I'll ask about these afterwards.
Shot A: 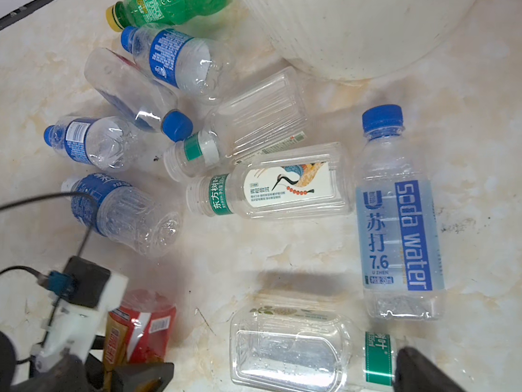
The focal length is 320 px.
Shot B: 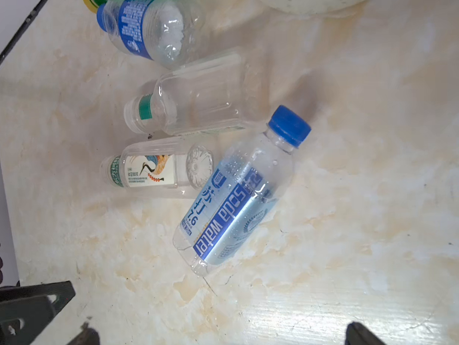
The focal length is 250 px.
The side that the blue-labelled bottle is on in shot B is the left.
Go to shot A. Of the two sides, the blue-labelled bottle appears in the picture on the right.
